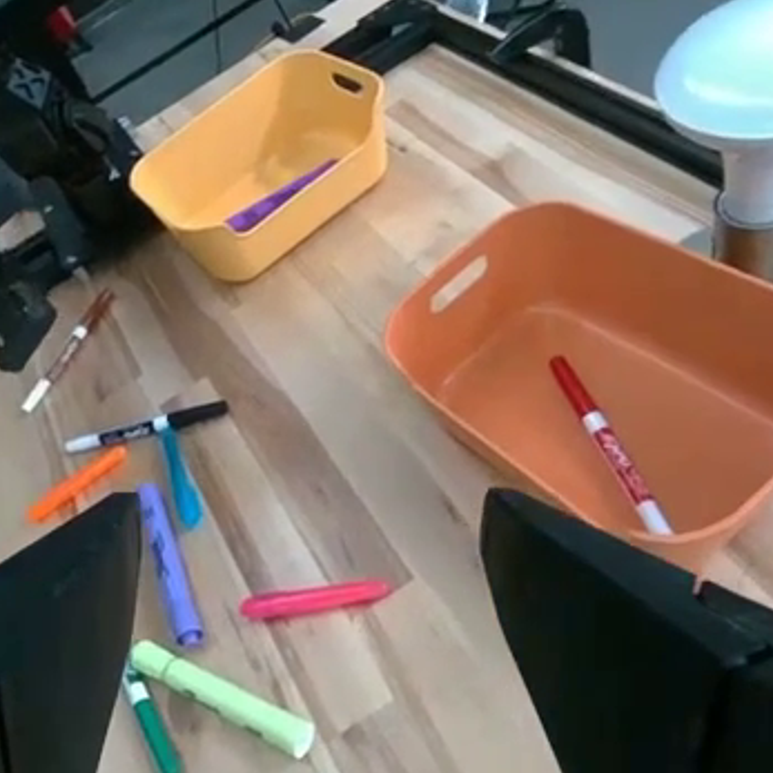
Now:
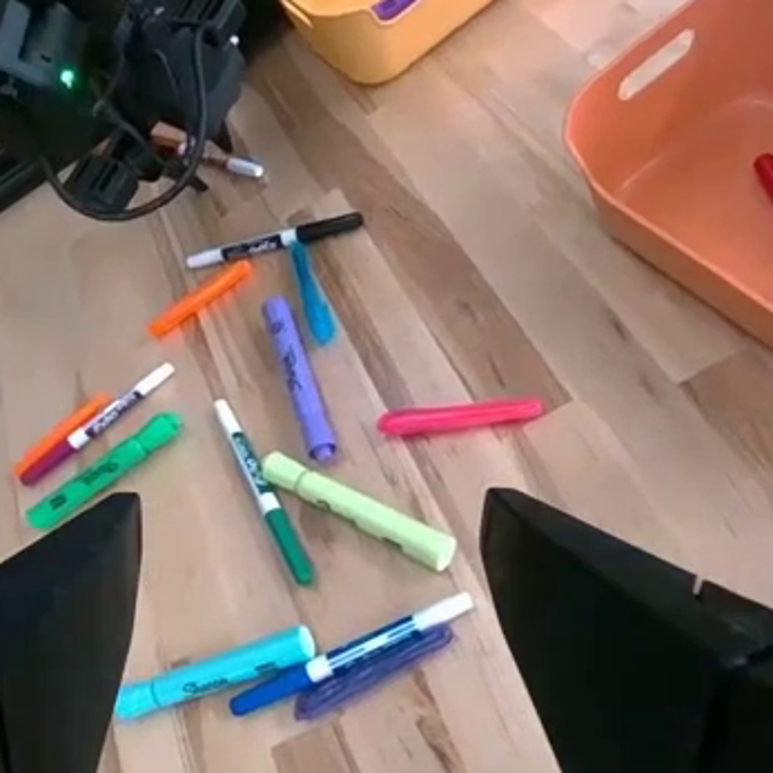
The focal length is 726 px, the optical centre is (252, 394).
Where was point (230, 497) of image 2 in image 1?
hidden
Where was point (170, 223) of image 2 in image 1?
[51, 408]
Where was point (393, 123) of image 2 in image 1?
[254, 317]
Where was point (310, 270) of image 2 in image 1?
[180, 455]
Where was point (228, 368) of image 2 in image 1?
hidden
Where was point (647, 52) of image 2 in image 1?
[449, 275]
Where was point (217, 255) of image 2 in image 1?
[94, 440]
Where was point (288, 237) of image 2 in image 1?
[160, 423]
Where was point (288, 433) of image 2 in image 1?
[157, 621]
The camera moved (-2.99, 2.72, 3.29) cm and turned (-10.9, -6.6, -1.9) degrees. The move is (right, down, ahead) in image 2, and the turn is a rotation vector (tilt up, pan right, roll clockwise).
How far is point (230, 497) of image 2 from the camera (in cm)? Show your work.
In image 1: hidden, so can't triangulate
Depth ≈ 44.1 cm
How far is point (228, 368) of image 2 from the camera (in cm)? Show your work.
In image 1: hidden, so can't triangulate
Depth ≈ 48.7 cm
